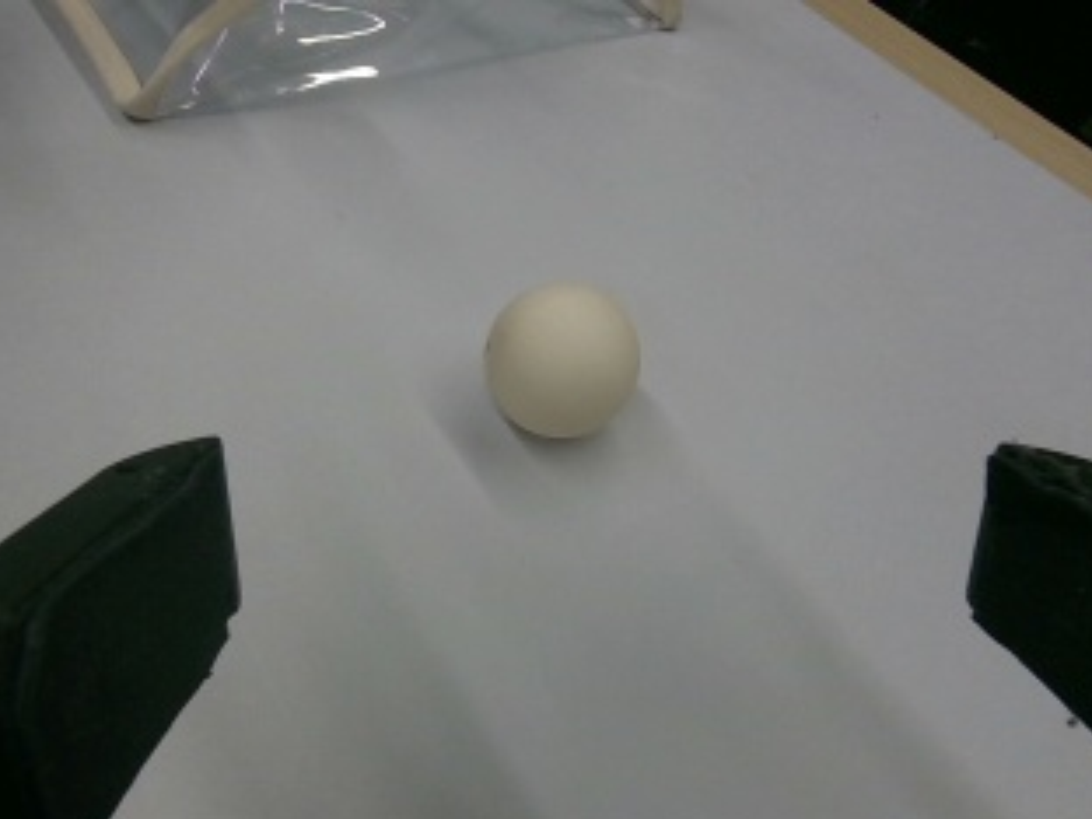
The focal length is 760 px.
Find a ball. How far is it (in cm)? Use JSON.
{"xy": [561, 362], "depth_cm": 17.8}
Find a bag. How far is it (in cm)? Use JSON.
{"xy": [323, 43], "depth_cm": 30.1}
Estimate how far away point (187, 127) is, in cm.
25.7
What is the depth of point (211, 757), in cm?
14.6
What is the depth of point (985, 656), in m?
0.187
